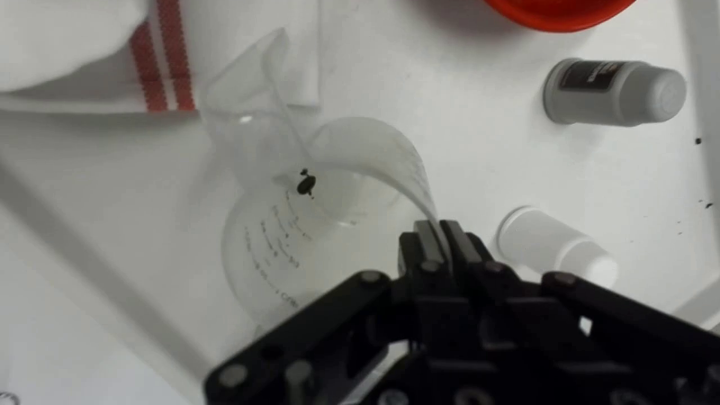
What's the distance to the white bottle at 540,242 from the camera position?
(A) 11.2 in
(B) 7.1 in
A
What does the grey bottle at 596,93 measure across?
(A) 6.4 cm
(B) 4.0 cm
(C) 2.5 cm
B
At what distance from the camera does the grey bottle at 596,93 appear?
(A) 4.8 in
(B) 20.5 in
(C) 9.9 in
C
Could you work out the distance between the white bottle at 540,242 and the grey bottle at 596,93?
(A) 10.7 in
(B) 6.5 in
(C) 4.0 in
C
